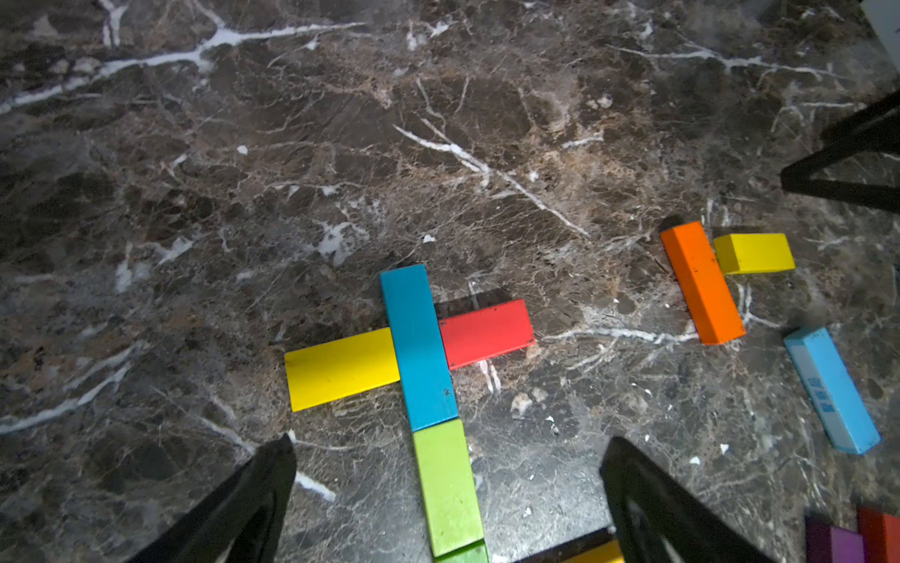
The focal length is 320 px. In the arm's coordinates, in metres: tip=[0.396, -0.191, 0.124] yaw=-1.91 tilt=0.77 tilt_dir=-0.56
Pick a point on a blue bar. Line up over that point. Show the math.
Blue bar: pixel (419, 346)
Going straight down, the gripper lands at: (409, 413)
Gap right in the picture: about 0.004 m
Gap up in the picture: about 0.036 m
Picture right, in the arm's axes = (cos(yaw), sin(yaw)) = (cos(-1.91), sin(-1.91)) = (-0.333, -0.943)
Picture up, in the arm's axes = (-sin(yaw), cos(yaw)) = (0.943, -0.333)
Move = gap right * picture right + gap up * picture up = 0.004 * (-0.333, -0.943) + 0.036 * (0.943, -0.333) = (0.033, -0.016) m
Goal = tip + move = (0.396, -0.191) + (0.033, -0.016) = (0.429, -0.207) m
Distance to move = sqrt(0.033^2 + (-0.016)^2) = 0.037 m
Lined up already (within 0.02 m)? 0.037 >= 0.02, so no
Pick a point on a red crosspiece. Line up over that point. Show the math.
Red crosspiece: pixel (486, 333)
Going straight down, the gripper lands at: (409, 413)
Gap right in the picture: about 0.047 m
Gap up in the picture: about 0.043 m
Picture right, in the arm's axes = (cos(yaw), sin(yaw)) = (cos(-1.91), sin(-1.91)) = (-0.333, -0.943)
Picture up, in the arm's axes = (-sin(yaw), cos(yaw)) = (0.943, -0.333)
Move = gap right * picture right + gap up * picture up = 0.047 * (-0.333, -0.943) + 0.043 * (0.943, -0.333) = (0.025, -0.059) m
Goal = tip + move = (0.396, -0.191) + (0.025, -0.059) = (0.421, -0.250) m
Distance to move = sqrt(0.025^2 + (-0.059)^2) = 0.064 m
Lined up already (within 0.02 m)? 0.064 >= 0.02, so no
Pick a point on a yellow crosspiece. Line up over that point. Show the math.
Yellow crosspiece: pixel (341, 368)
Going straight down, the gripper lands at: (409, 413)
Gap right in the picture: about -0.040 m
Gap up in the picture: about 0.024 m
Picture right, in the arm's axes = (cos(yaw), sin(yaw)) = (cos(-1.91), sin(-1.91)) = (-0.333, -0.943)
Picture up, in the arm's axes = (-sin(yaw), cos(yaw)) = (0.943, -0.333)
Move = gap right * picture right + gap up * picture up = -0.040 * (-0.333, -0.943) + 0.024 * (0.943, -0.333) = (0.036, 0.030) m
Goal = tip + move = (0.396, -0.191) + (0.036, 0.030) = (0.432, -0.161) m
Distance to move = sqrt(0.036^2 + 0.030^2) = 0.047 m
Lined up already (within 0.02 m)? 0.047 >= 0.02, so no
